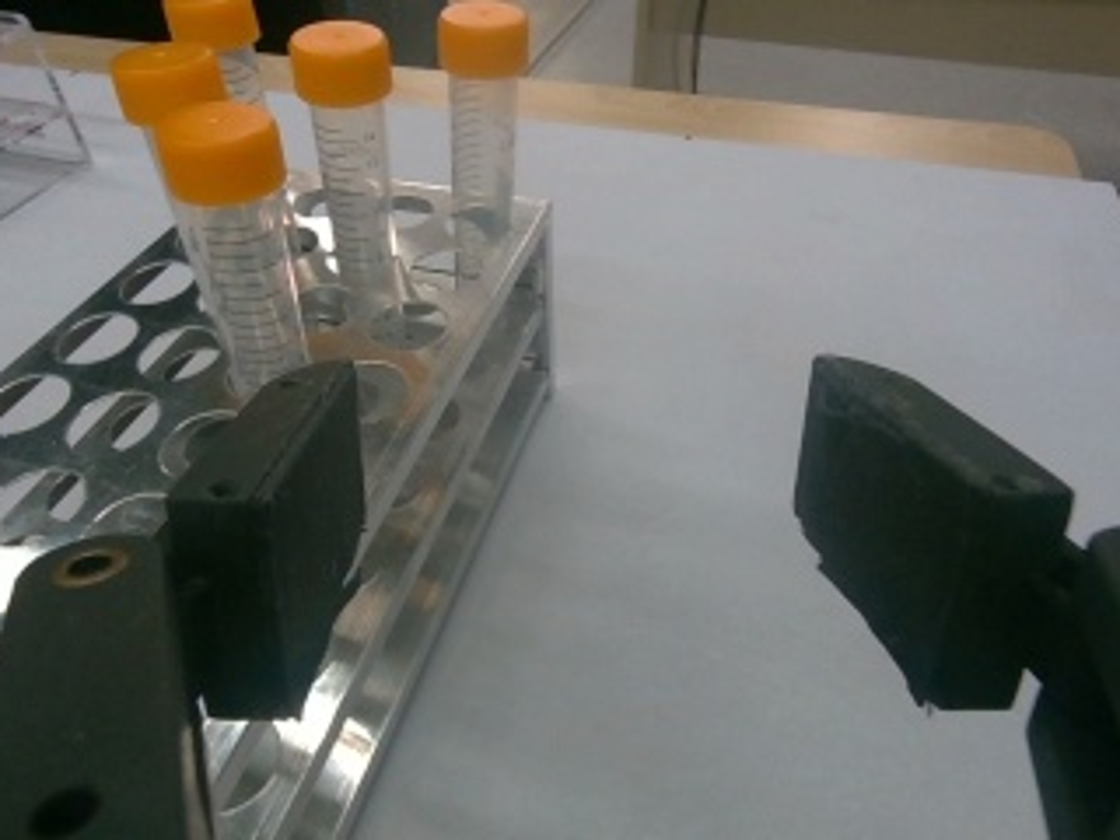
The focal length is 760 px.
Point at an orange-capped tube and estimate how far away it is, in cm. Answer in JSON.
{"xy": [222, 155], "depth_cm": 12.9}
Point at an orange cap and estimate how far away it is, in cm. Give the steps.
Location: (341, 47)
Opposite edges: (292, 64), (390, 64)
Size in pixels = 390 - 292 = 98 px
Real size ≈ 2.0 cm
Distance = focal length * real size / size in pixels = 760 * 2.0 / 98 = 15.5 cm
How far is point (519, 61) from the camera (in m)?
0.174
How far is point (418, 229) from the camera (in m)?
0.208
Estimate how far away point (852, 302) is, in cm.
29.7
